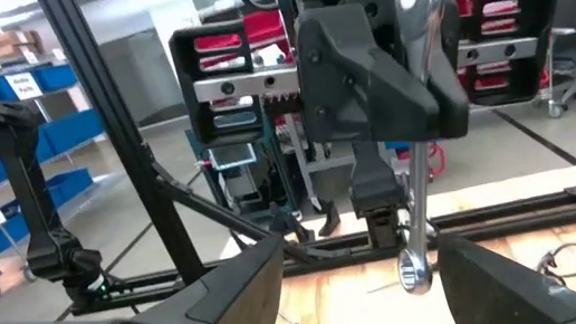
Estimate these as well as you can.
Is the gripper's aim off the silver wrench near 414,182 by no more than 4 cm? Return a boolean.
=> true
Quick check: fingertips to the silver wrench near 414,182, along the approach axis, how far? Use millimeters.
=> 29
